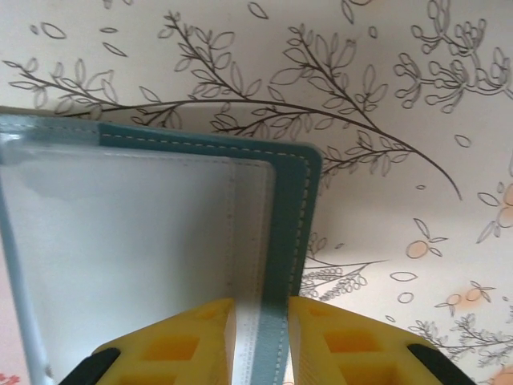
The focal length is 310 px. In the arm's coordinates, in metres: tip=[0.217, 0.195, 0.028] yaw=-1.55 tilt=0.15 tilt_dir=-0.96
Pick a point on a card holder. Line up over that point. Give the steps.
Card holder: pixel (134, 228)
Spot straight below the gripper: (257, 286)
Offset right in the picture: about -0.036 m
Offset up in the picture: about 0.025 m
Picture right, in the arm's axes = (cos(yaw), sin(yaw)) = (cos(-1.55), sin(-1.55)) = (0.021, -1.000)
Picture up, in the arm's axes = (-sin(yaw), cos(yaw)) = (1.000, 0.021)
Move = offset right * picture right + offset up * picture up = -0.036 * (0.021, -1.000) + 0.025 * (1.000, 0.021) = (0.024, 0.037) m
Goal = tip + move = (0.217, 0.195) + (0.024, 0.037) = (0.241, 0.232) m
Length of the move = sqrt(0.024^2 + 0.037^2) = 0.044 m
Already lined up (within 0.02 m)? 0.044 >= 0.02, so no
